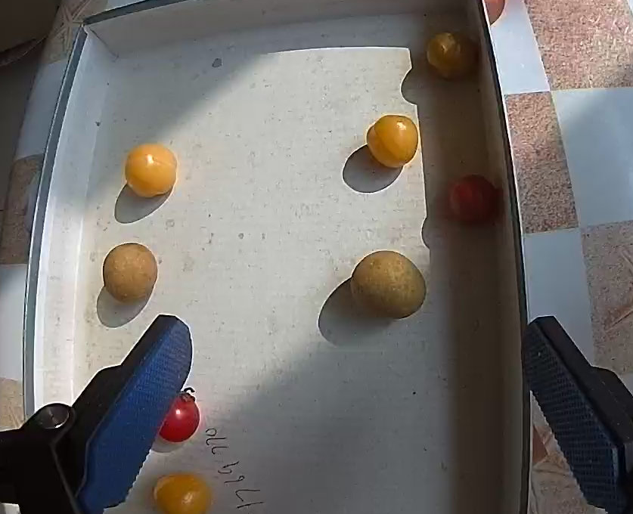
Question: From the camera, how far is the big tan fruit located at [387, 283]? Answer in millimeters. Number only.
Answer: 165

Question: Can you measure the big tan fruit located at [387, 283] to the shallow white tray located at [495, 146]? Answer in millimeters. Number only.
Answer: 69

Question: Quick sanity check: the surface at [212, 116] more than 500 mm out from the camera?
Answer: no

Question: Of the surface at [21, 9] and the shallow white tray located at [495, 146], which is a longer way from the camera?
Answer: surface at [21, 9]

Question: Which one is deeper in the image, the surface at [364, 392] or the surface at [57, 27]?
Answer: surface at [57, 27]

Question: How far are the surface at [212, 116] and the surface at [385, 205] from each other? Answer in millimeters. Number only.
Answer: 97

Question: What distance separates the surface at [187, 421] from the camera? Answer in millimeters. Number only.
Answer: 180

